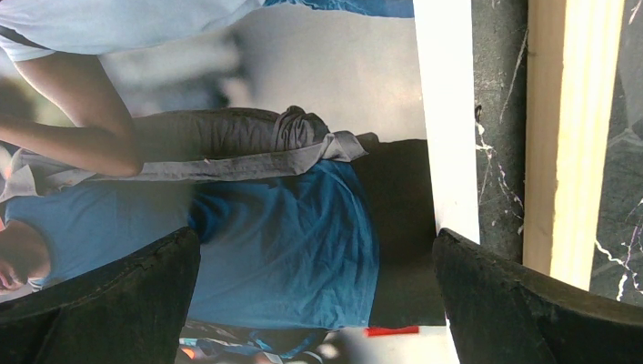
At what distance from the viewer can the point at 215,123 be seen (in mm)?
130

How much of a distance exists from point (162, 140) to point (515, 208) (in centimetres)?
13.0

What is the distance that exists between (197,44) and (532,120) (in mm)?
110

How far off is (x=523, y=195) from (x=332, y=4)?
97mm

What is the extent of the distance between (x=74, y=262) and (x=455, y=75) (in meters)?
0.158

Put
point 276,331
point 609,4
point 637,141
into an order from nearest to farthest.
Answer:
1. point 609,4
2. point 637,141
3. point 276,331

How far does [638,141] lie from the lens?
0.137m

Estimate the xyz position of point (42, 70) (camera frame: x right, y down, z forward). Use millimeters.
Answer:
(-87, -35, 122)

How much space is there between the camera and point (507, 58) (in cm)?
12.3

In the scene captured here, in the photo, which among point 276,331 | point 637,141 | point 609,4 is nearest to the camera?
point 609,4

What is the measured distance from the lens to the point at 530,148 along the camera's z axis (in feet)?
0.443

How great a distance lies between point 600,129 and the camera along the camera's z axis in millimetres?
128

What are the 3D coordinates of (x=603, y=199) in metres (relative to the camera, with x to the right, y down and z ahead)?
(0.107, 0.007, 0.148)

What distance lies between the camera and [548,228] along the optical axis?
0.459 feet

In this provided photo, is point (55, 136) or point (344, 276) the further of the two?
point (344, 276)

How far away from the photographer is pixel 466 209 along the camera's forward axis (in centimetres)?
14.4

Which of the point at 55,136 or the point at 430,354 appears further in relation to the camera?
the point at 430,354

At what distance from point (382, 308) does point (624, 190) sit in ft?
0.339

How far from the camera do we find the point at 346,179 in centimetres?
13.9

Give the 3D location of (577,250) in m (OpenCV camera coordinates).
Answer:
(0.097, 0.026, 0.146)

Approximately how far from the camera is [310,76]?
0.123 meters

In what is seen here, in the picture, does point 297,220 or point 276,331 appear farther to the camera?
point 276,331
